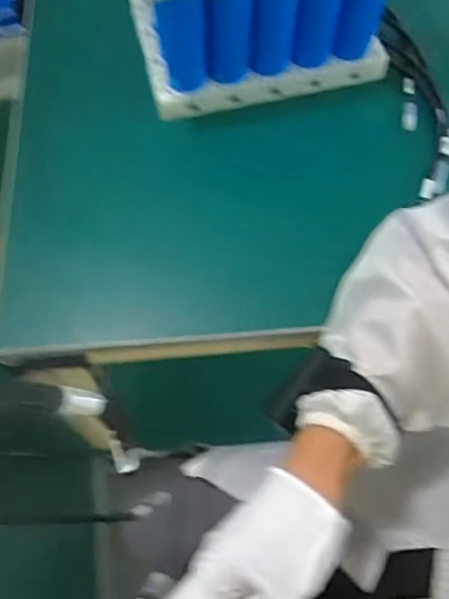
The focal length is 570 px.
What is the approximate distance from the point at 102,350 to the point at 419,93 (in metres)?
0.388

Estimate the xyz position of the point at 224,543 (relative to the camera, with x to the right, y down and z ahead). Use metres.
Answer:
(0.000, 0.144, 0.355)

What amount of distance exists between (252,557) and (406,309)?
183 millimetres

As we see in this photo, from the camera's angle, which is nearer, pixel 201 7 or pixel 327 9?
pixel 201 7

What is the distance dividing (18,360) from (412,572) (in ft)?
1.110

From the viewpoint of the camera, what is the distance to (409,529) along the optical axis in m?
0.481

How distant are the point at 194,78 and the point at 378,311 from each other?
287 mm

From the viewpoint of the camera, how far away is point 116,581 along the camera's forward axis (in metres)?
0.817

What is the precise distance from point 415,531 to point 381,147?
34.1 cm

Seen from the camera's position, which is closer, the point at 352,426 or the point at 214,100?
the point at 352,426

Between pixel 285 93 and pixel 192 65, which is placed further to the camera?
pixel 285 93

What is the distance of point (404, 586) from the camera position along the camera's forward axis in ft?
1.416

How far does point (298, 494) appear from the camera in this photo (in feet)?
1.186

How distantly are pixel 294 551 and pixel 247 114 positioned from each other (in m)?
0.395

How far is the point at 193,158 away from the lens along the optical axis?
55.5cm

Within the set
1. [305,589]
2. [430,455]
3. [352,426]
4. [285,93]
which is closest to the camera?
[305,589]

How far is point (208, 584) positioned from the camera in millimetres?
339

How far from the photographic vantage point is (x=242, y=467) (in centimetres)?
61.5

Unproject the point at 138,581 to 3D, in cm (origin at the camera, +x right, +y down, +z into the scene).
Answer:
(-11.9, 38.4, 82.2)

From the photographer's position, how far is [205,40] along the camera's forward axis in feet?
1.592

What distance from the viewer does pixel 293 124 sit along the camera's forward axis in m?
0.560

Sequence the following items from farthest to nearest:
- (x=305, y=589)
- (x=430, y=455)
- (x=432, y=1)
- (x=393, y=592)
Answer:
(x=432, y=1)
(x=430, y=455)
(x=393, y=592)
(x=305, y=589)

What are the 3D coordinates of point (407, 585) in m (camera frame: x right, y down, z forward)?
(0.130, 0.202, 0.431)
